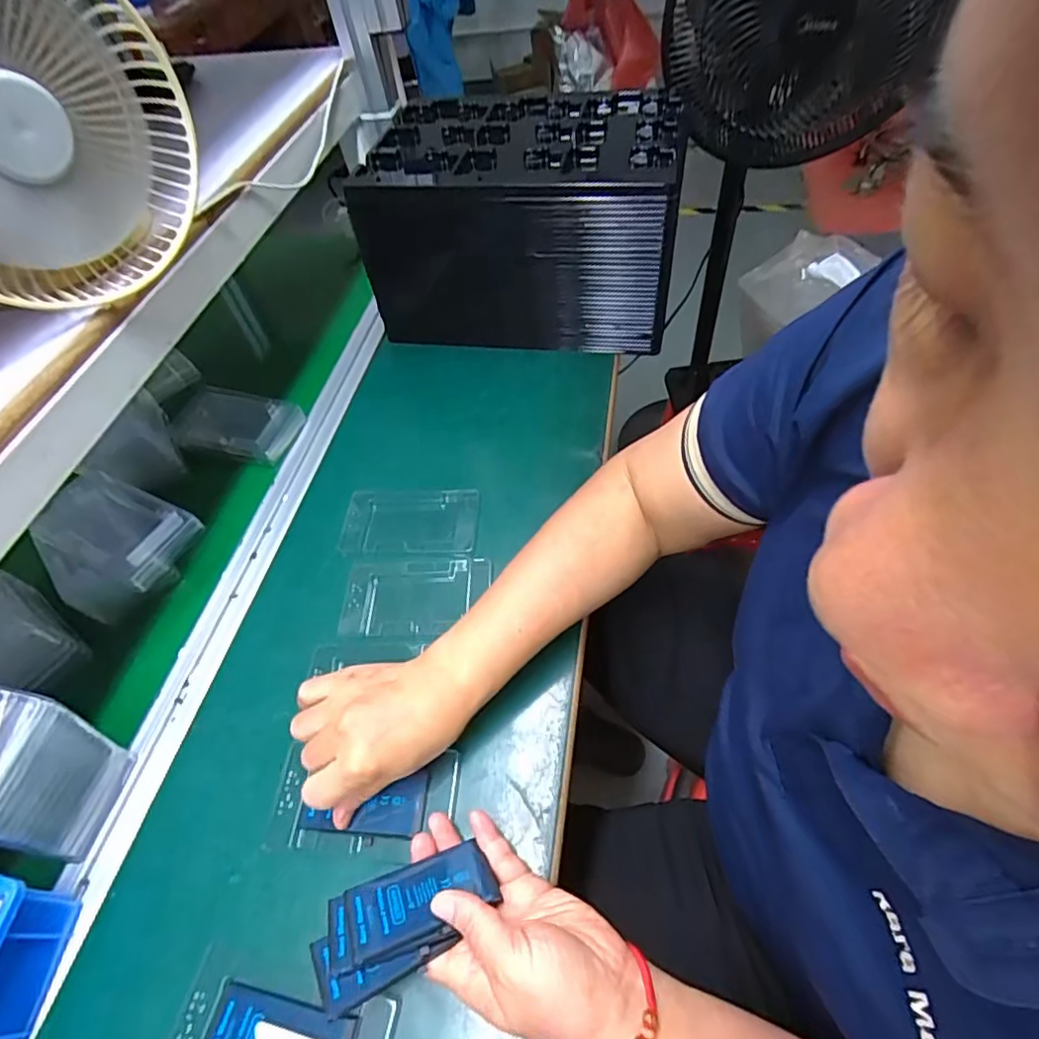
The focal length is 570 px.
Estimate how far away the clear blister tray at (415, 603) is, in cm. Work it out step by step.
Opposite edges: (347, 584), (489, 584)
Physical size ≈ 12.5 cm
Size in the image = 489 - 347 = 142 px
Depth = focal length × physical size / size in the image = 570 × 12.5 / 142 = 50.2 cm
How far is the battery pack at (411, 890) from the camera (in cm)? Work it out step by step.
Opposite edges: (329, 941), (492, 872)
Physical size ≈ 10.5 cm
Size in the image = √((492 - 329)² + (941 - 872)²) = 177 px
Depth = focal length × physical size / size in the image = 570 × 10.5 / 177 = 33.8 cm
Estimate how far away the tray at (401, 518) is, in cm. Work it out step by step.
Opposite edges: (342, 524), (477, 521)
Physical size ≈ 13.0 cm
Size in the image = √((477 - 342)² + (524 - 521)²) = 135 px
Depth = focal length × physical size / size in the image = 570 × 13.0 / 135 = 54.9 cm
